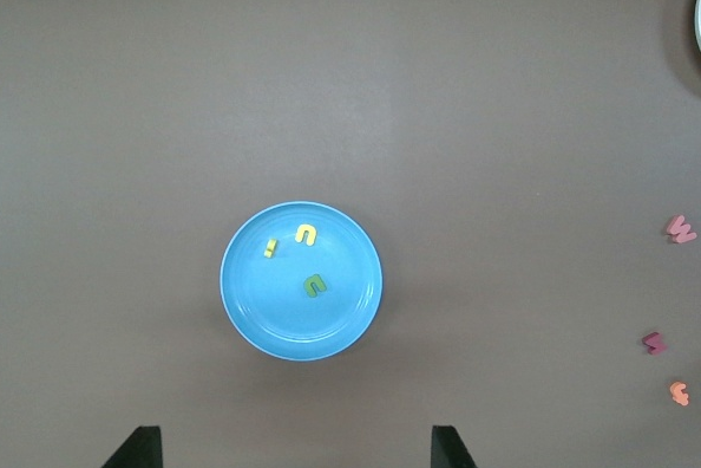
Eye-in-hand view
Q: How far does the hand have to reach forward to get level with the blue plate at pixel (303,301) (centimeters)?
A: about 41.6cm
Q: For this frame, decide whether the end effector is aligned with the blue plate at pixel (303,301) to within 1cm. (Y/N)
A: N
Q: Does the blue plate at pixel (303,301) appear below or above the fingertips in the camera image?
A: above
